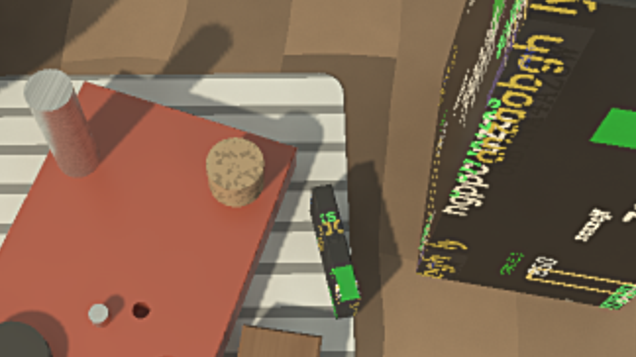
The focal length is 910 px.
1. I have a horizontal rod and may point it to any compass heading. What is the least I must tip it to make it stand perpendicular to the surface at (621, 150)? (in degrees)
0°.
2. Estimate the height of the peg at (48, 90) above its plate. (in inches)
2 inches.
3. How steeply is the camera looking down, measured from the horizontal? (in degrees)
64°.
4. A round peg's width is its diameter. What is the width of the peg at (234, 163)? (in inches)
1 inch.
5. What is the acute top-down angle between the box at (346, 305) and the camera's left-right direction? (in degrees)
77°.
